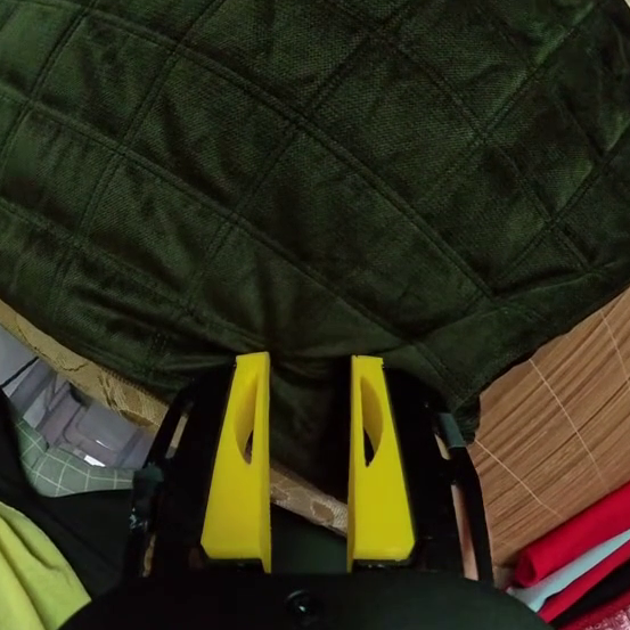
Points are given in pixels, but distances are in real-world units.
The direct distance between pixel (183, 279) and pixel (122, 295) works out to 3.4 centimeters.
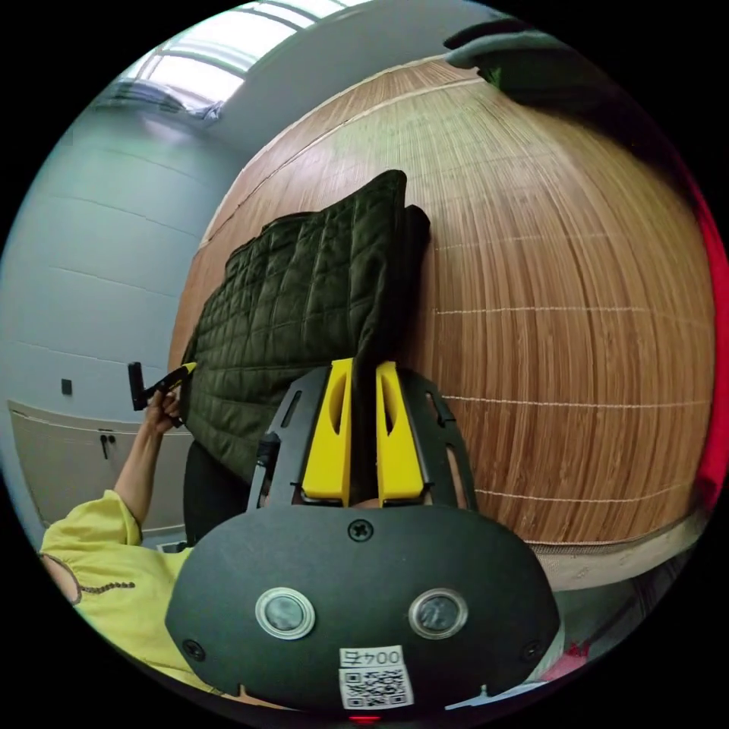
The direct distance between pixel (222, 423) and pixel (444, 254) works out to 42.3 centimeters.
